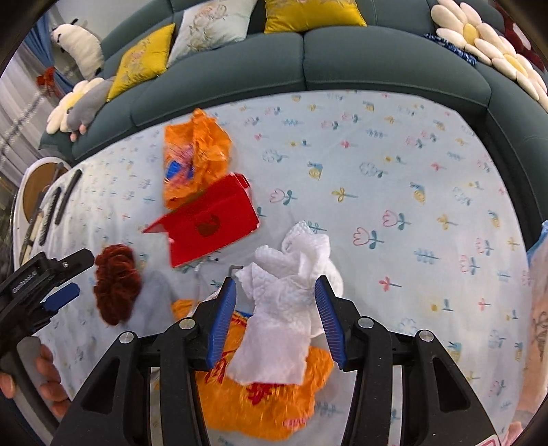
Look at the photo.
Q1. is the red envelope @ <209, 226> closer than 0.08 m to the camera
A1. no

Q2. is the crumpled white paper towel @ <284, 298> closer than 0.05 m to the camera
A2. no

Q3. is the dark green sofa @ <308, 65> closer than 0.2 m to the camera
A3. no

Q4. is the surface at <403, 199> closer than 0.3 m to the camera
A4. yes

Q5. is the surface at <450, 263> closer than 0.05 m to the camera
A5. no

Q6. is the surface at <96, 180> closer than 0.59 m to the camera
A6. yes

